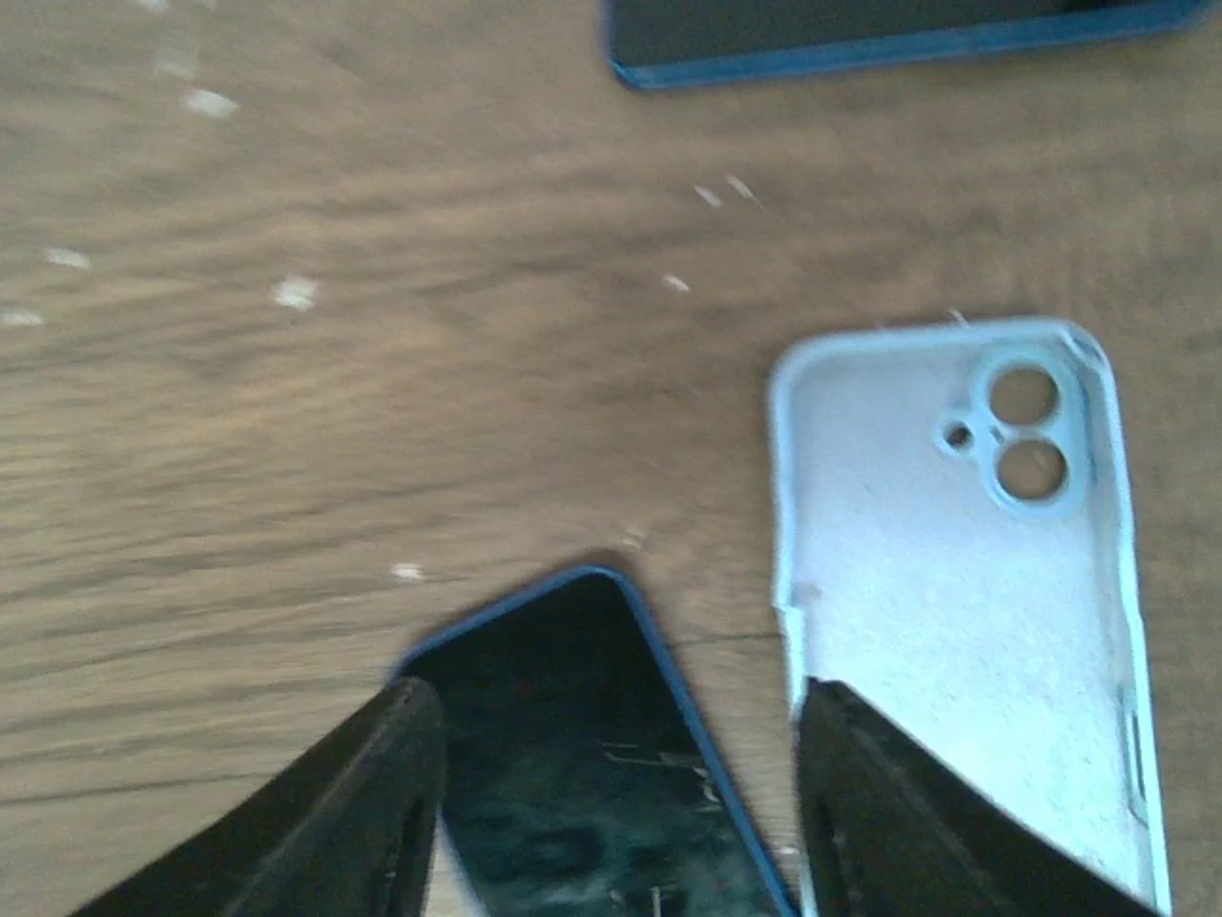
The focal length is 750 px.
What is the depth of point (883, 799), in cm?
6.1
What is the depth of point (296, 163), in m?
0.214
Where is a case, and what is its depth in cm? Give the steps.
Pixel: (974, 606)
Edges: (788, 645), (1139, 609)
Size in pixels = sqrt((1139 - 788)**2 + (645 - 609)**2) = 353 px
Actual size ~ 8.0 cm
Depth = focal length * actual size / size in pixels = 750 * 8.0 / 353 = 17.0 cm
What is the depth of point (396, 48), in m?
0.212
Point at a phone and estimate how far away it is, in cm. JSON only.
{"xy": [592, 801], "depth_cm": 18.4}
